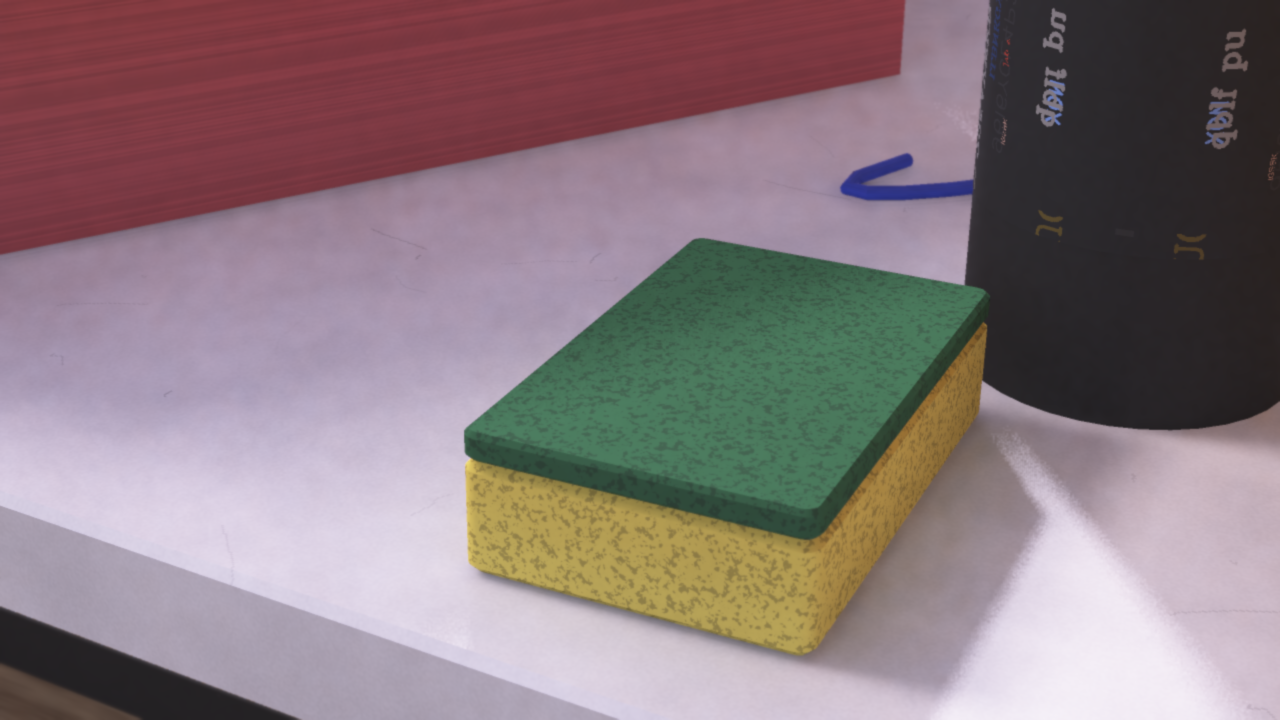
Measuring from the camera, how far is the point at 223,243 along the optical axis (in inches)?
20.10

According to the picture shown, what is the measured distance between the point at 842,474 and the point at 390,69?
0.829 ft

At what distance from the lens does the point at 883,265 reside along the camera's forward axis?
0.502m

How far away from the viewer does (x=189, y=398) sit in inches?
16.86

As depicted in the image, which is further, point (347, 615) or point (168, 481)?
point (168, 481)

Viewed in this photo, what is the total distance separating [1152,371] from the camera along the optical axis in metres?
0.414

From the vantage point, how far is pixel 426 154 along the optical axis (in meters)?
0.560

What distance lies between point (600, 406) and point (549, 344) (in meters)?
0.098

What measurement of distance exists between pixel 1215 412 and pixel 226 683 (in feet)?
0.708

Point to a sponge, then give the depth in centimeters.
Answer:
(729,441), 34.8 centimeters

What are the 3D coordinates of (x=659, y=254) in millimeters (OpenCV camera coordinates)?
(5, -28, 507)

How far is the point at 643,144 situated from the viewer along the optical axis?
1.923 ft

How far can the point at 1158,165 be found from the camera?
1.294 feet

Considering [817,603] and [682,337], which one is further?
[682,337]

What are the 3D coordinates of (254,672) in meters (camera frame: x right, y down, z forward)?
(-0.073, 0.060, 0.369)

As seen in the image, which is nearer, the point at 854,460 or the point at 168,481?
the point at 854,460

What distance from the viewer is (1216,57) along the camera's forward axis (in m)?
0.384

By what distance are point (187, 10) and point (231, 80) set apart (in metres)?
0.023
